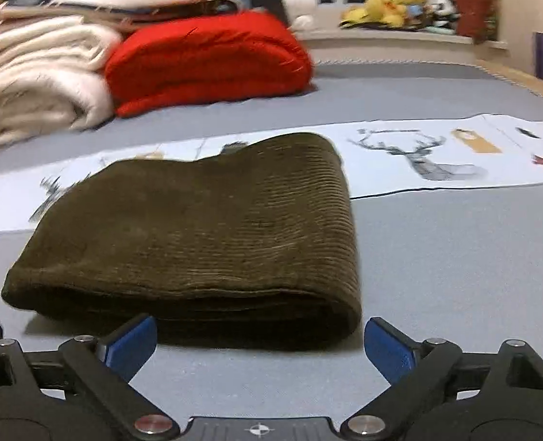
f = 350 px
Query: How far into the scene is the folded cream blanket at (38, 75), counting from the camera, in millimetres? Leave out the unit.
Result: 862
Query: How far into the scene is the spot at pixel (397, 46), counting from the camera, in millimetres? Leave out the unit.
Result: 1300
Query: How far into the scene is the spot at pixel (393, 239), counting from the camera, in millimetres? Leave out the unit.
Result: 339
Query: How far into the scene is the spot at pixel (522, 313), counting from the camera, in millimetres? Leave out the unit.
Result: 229
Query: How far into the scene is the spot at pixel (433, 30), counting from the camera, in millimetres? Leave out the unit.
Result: 1306
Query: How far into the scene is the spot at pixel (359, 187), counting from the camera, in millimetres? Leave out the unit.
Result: 442
